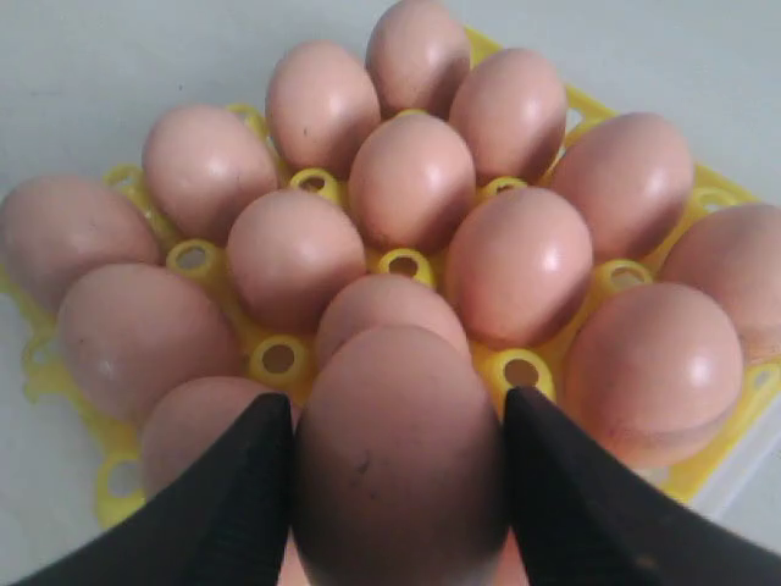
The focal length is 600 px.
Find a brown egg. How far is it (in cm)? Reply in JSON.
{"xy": [398, 427], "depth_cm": 9.5}
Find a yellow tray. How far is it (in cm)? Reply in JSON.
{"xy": [116, 481], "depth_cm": 15.5}
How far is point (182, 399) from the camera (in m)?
0.142
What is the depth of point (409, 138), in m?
0.185
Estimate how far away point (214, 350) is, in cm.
16.2
